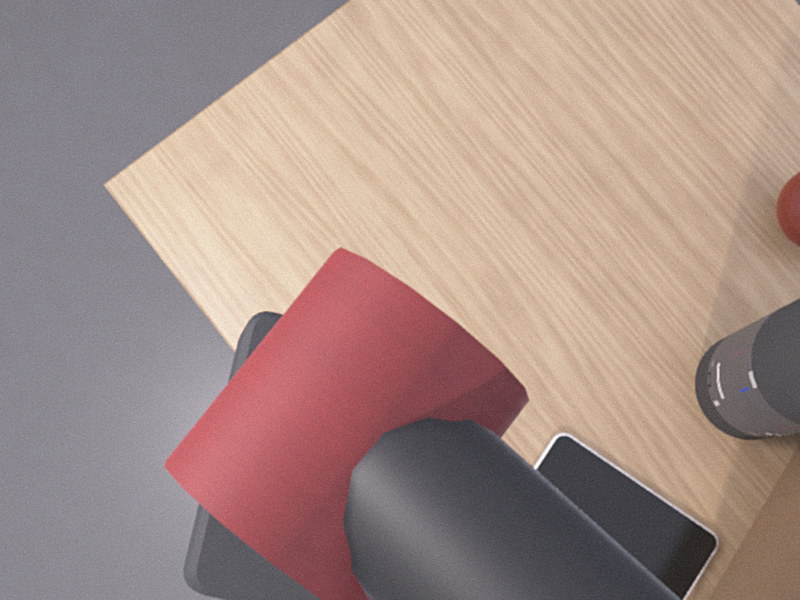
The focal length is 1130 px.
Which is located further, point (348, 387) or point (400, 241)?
point (400, 241)

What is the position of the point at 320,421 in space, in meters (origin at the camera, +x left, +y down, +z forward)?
(0.021, 0.033, 0.306)

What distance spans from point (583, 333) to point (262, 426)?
2.152 ft

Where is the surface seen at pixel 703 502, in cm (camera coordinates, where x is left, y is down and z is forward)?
(-24.4, 16.3, 91.3)

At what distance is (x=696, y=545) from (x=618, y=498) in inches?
2.79

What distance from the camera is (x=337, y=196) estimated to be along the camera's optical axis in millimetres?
960

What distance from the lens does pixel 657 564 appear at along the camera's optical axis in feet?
2.941

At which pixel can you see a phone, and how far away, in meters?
(631, 513), 0.903 meters

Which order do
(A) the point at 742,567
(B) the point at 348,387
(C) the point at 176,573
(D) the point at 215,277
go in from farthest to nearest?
(C) the point at 176,573 > (D) the point at 215,277 > (A) the point at 742,567 > (B) the point at 348,387

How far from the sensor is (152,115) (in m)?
1.638

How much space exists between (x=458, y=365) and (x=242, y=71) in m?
1.404

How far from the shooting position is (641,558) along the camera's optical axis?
0.897 m

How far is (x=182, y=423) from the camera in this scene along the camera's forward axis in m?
1.558

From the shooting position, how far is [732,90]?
3.198 feet

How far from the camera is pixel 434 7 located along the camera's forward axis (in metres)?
0.990

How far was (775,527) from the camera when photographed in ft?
2.789

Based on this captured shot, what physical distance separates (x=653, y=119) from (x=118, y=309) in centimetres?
88.4
